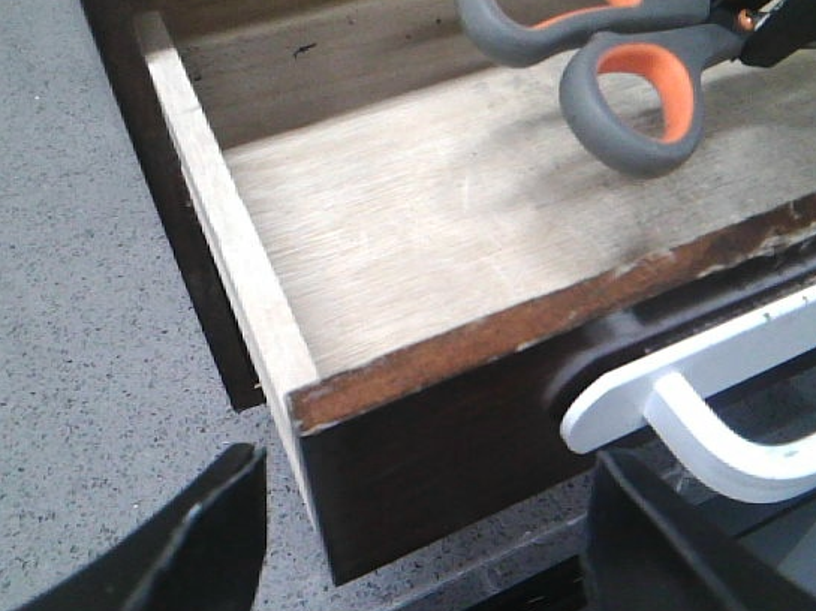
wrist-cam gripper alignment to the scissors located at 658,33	right 2.8 inches, up 2.6 inches
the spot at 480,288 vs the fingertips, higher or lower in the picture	higher
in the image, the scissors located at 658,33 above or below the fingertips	above
